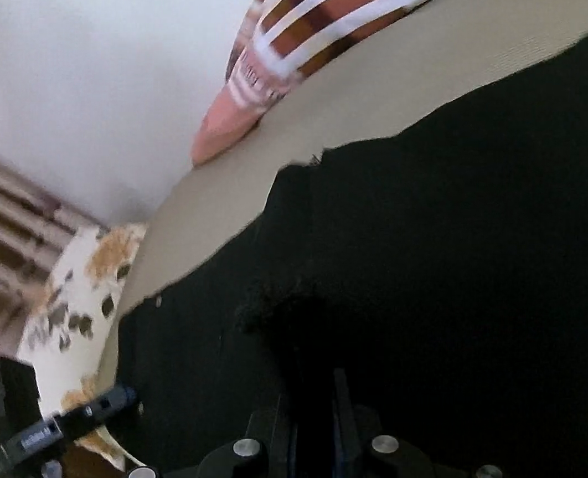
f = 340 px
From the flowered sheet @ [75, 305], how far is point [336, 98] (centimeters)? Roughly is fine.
79 centimeters
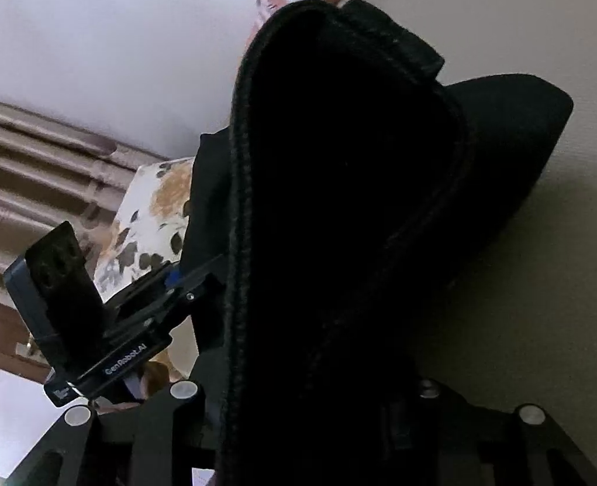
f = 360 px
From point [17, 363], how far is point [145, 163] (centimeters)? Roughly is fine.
96 centimeters
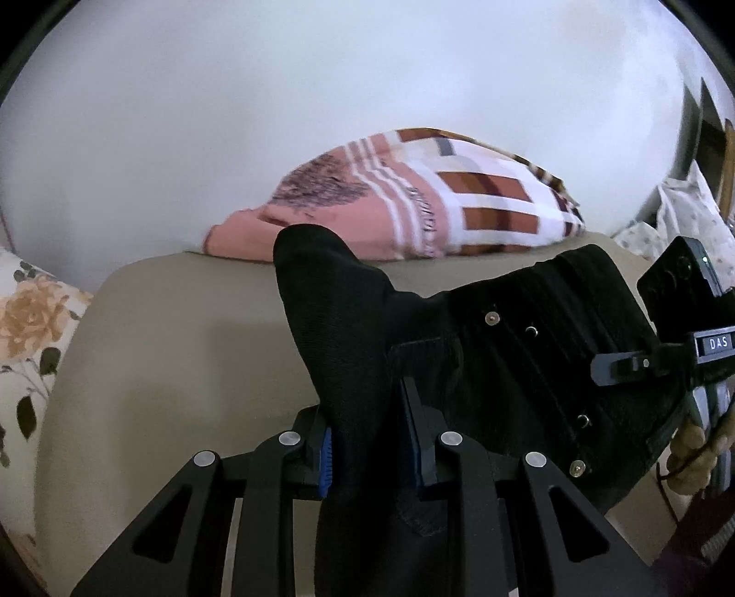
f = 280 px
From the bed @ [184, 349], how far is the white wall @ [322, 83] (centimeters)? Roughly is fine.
46 centimeters
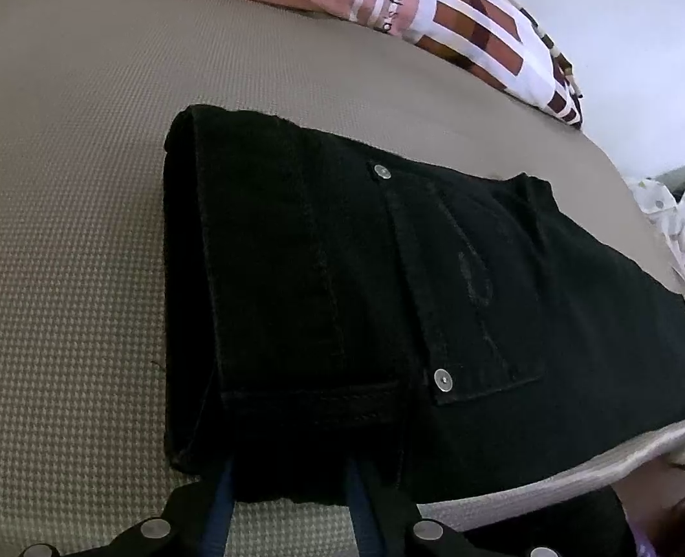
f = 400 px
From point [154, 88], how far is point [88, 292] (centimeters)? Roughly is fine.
16 centimeters
